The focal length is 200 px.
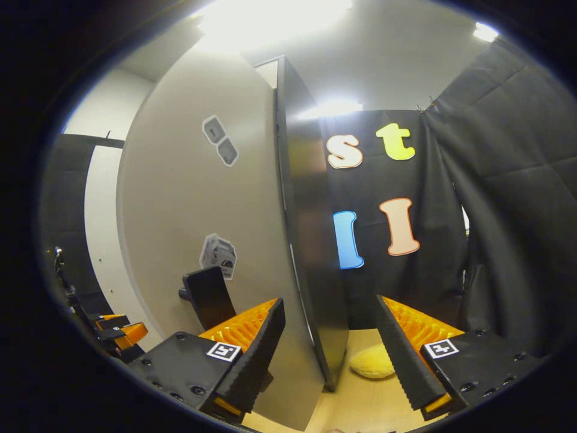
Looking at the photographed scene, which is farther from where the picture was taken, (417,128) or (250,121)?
(417,128)

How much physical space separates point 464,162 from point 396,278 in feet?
2.36

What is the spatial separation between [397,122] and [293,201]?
3.436 feet

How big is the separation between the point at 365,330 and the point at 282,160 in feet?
2.84

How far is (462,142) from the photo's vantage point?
20.73 inches

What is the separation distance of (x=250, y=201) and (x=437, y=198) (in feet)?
3.06

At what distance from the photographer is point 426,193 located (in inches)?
30.49

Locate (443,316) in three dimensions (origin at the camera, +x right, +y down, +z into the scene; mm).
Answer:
(771, 601, 616)

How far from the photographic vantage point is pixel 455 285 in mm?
611

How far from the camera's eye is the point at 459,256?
2.038 feet

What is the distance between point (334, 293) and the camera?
17.75 inches

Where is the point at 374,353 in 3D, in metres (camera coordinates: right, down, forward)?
(0.241, 0.496, 0.408)

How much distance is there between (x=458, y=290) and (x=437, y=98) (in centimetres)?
118.7

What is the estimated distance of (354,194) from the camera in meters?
0.87

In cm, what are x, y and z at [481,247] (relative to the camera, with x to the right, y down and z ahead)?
(78.8, 14.6, 47.8)

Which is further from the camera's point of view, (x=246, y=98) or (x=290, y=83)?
(x=290, y=83)

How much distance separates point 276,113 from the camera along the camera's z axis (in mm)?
313

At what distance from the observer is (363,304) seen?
0.79 meters

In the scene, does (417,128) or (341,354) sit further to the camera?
(417,128)

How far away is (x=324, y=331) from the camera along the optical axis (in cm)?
32.4

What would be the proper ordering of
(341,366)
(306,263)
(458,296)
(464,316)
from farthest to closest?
1. (458,296)
2. (464,316)
3. (341,366)
4. (306,263)

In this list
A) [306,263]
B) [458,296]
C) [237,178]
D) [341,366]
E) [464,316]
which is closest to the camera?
[237,178]

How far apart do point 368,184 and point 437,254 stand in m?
0.53
